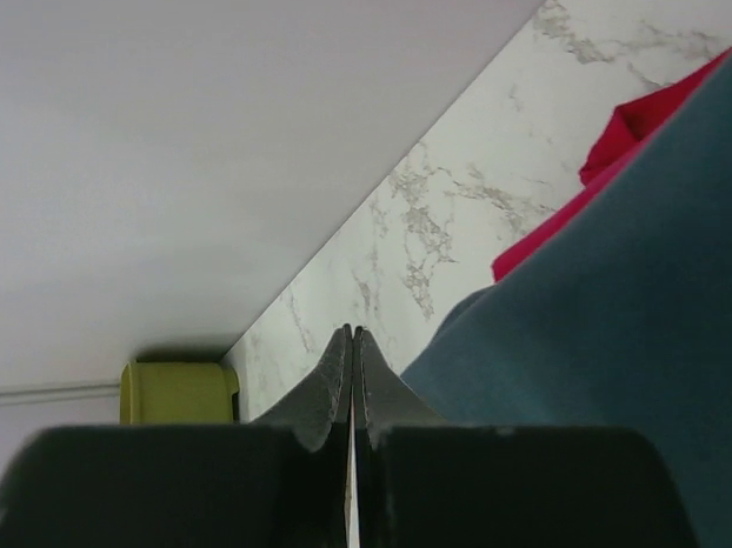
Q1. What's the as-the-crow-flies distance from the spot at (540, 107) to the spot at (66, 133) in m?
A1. ~0.303 m

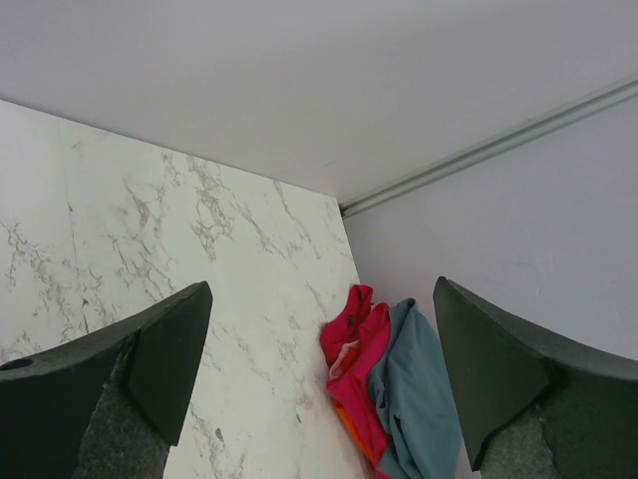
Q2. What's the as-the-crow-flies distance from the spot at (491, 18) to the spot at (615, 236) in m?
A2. ~0.437 m

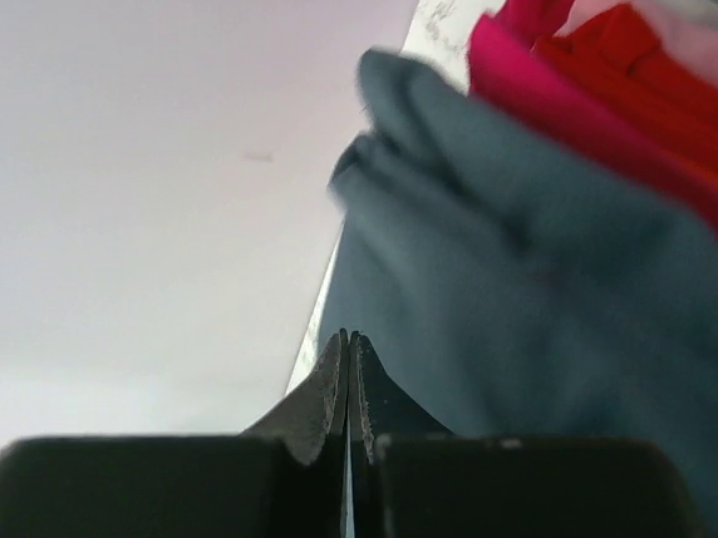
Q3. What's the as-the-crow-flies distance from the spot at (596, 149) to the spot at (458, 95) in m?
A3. ~0.042 m

